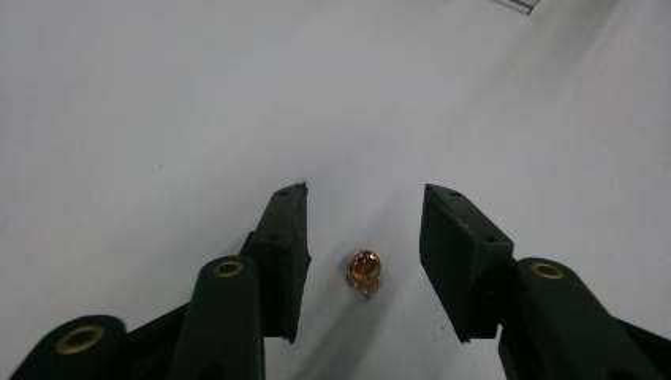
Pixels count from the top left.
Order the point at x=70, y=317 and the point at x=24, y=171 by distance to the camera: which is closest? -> point at x=70, y=317
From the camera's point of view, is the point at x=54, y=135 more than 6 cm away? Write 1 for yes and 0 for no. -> 1
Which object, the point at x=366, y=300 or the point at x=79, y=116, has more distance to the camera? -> point at x=79, y=116
